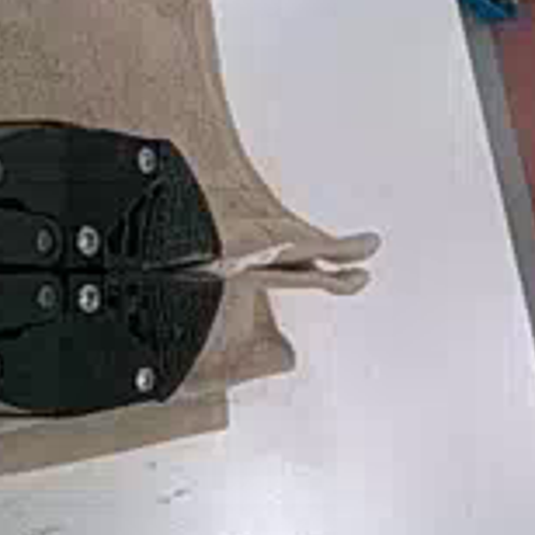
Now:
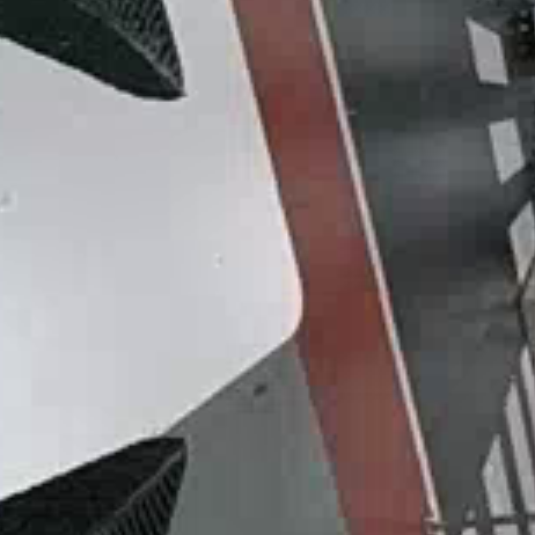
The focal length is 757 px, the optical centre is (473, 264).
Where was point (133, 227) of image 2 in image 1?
[351, 493]
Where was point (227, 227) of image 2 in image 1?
[476, 462]
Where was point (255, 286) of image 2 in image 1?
[509, 533]
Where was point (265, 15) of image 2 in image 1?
out of view
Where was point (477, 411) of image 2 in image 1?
out of view
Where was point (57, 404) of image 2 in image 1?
out of view
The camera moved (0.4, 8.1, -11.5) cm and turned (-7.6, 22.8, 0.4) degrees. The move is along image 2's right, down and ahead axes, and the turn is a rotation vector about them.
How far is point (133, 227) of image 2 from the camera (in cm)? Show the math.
In image 1: (351, 493)
Lens distortion: small
With the camera's turn undone = (351, 493) rotated by (7.6, -22.8, -0.4) degrees = (13, 415)
Shift in y = 415 − 227 = 188 px
Pixels from centre = 415 − 264 = 151 px
Depth = (focal length × move down − pixels from centre × move ahead) ÷ shift = (757 × 8.1 − 151 × (-11.5)) ÷ 188 = (6131.7 − (-1736.5)) ÷ 188 = 7868.2 ÷ 188 = 41.9 cm
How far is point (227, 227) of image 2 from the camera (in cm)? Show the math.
In image 1: (476, 462)
Lens distortion: small
With the camera's turn undone = (476, 462) rotated by (7.6, -22.8, -0.4) degrees = (163, 369)
Shift in y = 369 − 227 = 142 px
Pixels from centre = 369 − 264 = 105 px
Depth = (focal length × move down − pixels from centre × move ahead) ÷ shift = (757 × 8.1 − 105 × (-11.5)) ÷ 142 = (6131.7 − (-1207.5)) ÷ 142 = 7339.2 ÷ 142 = 51.7 cm
